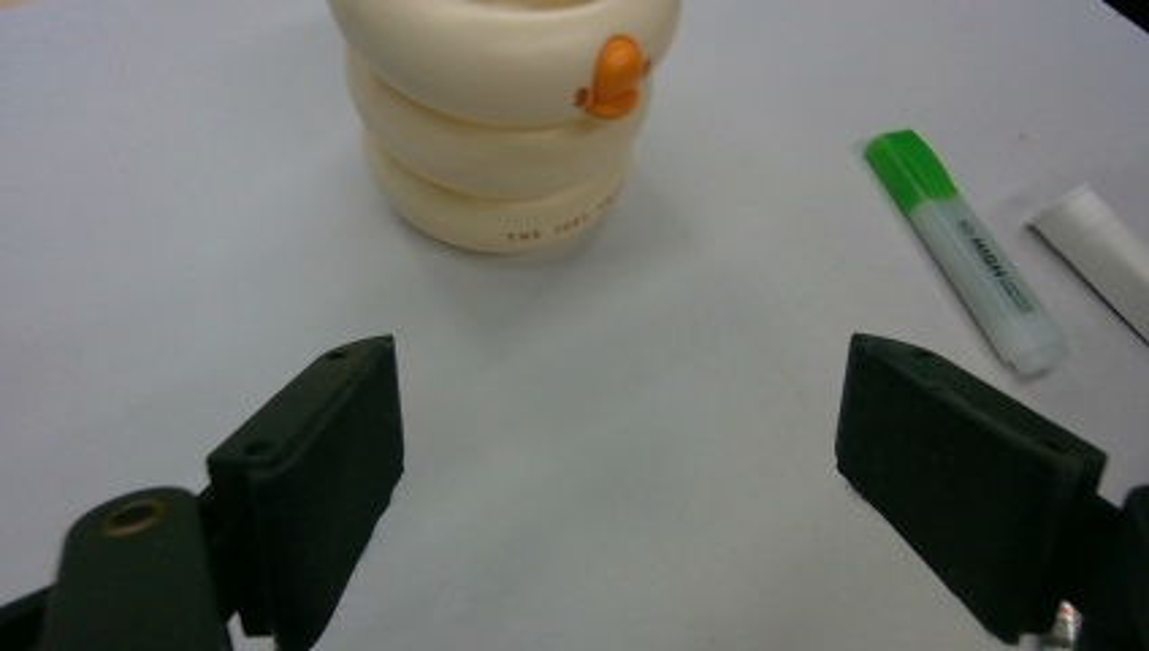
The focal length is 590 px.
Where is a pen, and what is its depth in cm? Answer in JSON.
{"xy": [1022, 332], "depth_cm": 22.9}
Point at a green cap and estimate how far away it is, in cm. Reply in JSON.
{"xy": [898, 155], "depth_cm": 26.5}
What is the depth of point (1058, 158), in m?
0.30
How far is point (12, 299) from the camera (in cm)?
19.3
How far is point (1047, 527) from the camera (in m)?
0.06
